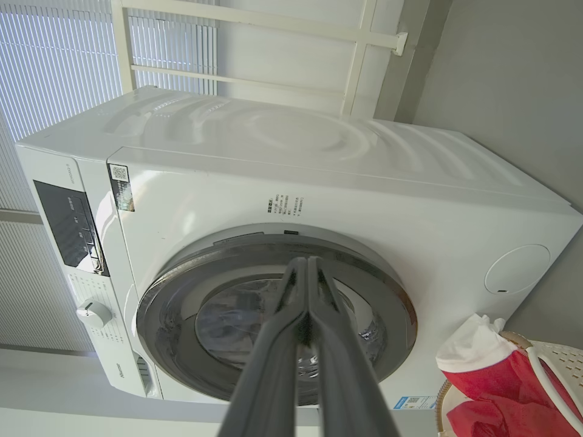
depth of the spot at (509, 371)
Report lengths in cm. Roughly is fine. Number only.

38

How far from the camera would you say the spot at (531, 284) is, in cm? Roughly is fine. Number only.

45

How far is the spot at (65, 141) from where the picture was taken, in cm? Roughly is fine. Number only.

38

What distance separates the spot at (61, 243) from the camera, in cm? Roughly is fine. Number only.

44

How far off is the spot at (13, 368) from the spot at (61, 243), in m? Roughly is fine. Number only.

1.62

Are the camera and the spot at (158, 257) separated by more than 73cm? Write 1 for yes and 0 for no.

0

